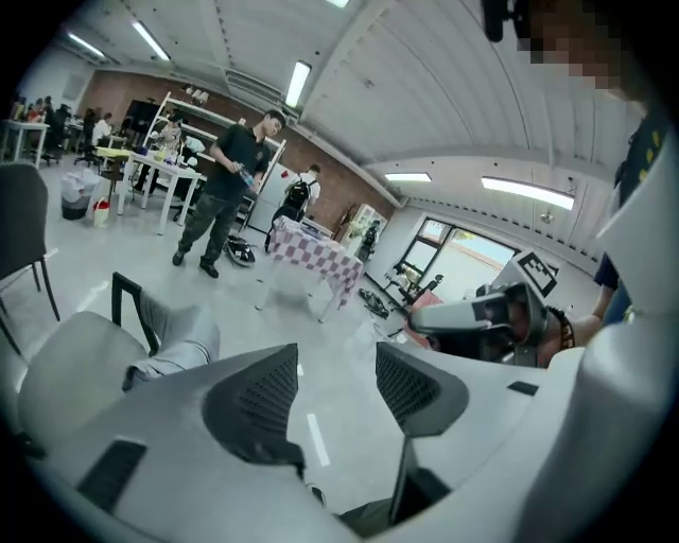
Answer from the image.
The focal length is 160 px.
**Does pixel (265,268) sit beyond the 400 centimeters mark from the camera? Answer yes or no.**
No.

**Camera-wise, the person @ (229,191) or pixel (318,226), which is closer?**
The person @ (229,191).

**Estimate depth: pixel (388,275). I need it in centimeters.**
482 centimeters.

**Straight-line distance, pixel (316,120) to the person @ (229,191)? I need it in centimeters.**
332 centimeters.

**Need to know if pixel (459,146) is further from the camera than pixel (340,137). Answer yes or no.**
No.

